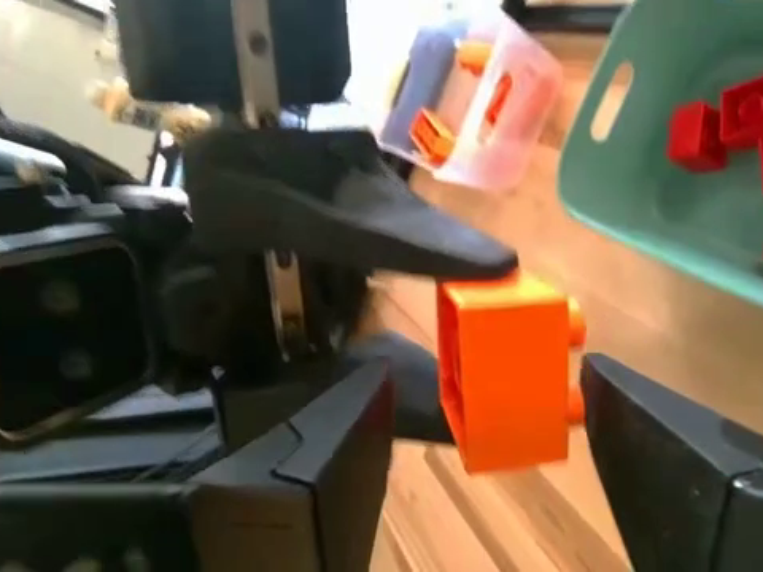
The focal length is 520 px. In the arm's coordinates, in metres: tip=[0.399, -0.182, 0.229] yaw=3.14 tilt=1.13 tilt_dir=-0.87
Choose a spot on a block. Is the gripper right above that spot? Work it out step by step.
Block: at (506, 377)
Where the gripper would land: (493, 375)
Gap right in the picture ≈ 0.004 m
Gap up in the picture ≈ -0.001 m
Picture right, in the arm's axes = (cos(yaw), sin(yaw)) = (cos(3.14), sin(3.14)) = (-1.000, 0.002)
Picture up, in the arm's axes = (-sin(yaw), cos(yaw)) = (-0.002, -1.000)
Move = gap right · picture right + gap up · picture up = 0.004 · (-1.000, 0.002) + (-0.001) · (-0.002, -1.000) = (-0.004, 0.001) m
Goal = tip + move = (0.399, -0.182) + (-0.004, 0.001) = (0.395, -0.181) m
Distance to move = √((-0.004)² + 0.001²) = 0.004 m
Lined up (within 0.02 m)? 0.004 < 0.02, so yes
